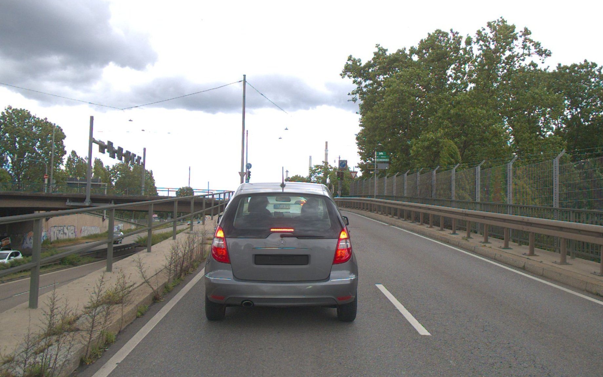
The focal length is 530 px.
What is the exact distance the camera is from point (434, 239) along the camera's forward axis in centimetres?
1635

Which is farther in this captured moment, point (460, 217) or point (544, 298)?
point (460, 217)

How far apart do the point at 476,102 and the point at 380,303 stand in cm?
3321

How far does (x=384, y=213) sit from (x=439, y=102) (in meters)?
14.0

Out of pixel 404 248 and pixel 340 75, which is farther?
pixel 340 75

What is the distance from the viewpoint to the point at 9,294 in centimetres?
3031

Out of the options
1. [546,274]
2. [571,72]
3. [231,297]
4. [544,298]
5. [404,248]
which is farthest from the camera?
[571,72]

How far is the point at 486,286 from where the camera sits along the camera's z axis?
336 inches

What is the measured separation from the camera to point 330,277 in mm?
5705

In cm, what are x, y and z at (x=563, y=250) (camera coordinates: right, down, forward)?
(605, 137, 1219)

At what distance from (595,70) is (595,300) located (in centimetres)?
5910

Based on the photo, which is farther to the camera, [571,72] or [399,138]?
[571,72]

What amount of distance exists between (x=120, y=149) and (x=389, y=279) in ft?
196

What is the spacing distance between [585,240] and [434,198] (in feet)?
39.0

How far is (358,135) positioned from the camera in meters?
43.8

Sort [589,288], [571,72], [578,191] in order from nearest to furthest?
[589,288], [578,191], [571,72]

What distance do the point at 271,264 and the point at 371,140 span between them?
36.9 m

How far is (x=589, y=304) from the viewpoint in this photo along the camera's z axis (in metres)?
7.40

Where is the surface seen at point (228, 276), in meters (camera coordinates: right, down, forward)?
(-0.79, 0.90, 5.70)

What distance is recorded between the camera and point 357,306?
584 cm

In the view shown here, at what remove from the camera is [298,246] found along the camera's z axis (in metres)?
5.69

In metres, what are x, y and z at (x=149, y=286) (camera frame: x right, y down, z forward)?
(-2.11, 1.30, 7.37)

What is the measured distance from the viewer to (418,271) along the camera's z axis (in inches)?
393
